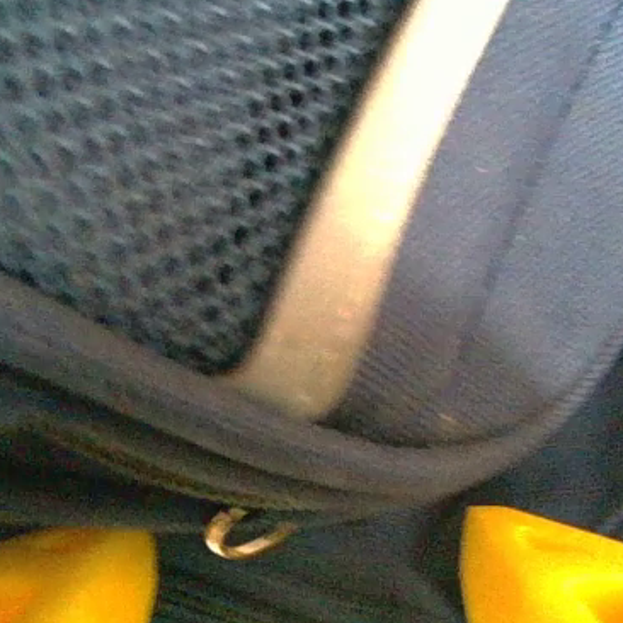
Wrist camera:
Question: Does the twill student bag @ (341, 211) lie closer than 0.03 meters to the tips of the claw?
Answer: Nope

